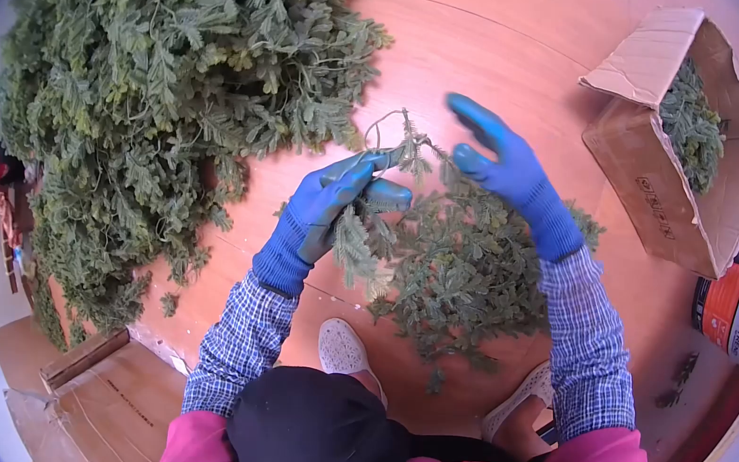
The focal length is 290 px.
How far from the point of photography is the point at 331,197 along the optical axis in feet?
0.89

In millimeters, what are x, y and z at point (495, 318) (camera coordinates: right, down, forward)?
(196, 138, 410)

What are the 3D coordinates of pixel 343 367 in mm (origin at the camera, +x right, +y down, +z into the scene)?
(-50, 260, 510)

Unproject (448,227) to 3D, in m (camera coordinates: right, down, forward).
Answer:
(0.127, -0.006, 0.460)

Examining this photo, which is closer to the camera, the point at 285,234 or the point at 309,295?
the point at 285,234

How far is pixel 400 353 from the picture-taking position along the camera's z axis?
52.3 centimetres

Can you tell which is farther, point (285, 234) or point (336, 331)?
point (336, 331)

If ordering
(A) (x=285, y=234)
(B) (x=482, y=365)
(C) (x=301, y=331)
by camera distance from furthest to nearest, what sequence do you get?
(C) (x=301, y=331) → (B) (x=482, y=365) → (A) (x=285, y=234)

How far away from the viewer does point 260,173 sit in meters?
0.54

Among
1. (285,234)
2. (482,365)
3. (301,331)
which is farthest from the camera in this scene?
(301,331)

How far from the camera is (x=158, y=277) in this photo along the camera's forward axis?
66.2 centimetres

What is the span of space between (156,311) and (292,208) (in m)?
0.75

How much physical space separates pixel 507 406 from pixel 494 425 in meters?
0.05

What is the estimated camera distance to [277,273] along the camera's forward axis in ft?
0.96

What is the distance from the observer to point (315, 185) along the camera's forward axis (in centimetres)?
29.2

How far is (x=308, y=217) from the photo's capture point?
277 millimetres

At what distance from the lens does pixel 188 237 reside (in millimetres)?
586

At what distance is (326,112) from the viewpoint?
420 millimetres

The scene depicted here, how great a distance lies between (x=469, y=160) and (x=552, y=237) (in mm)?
116

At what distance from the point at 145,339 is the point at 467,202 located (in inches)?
42.32

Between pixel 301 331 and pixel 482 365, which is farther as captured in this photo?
pixel 301 331

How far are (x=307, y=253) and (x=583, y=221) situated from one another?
46.3 centimetres

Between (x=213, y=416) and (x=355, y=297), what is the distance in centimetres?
35.0
